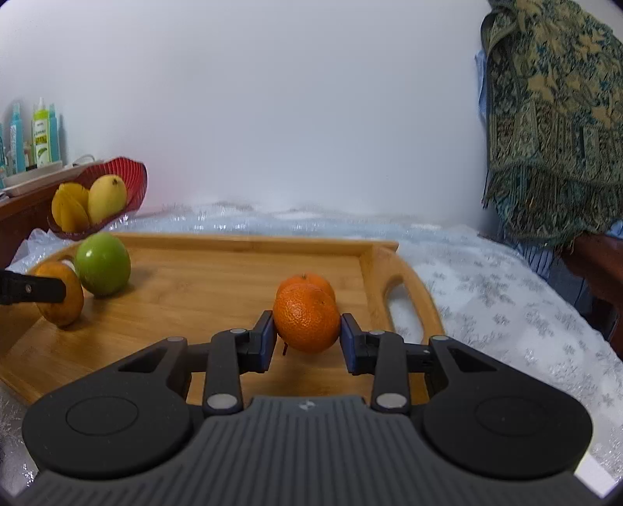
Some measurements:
The horizontal direction the green apple must move in the image to reach the brownish orange at (306, 315) is right.
With the brownish orange at (306, 315) as reference, camera depth of the green apple: farther.
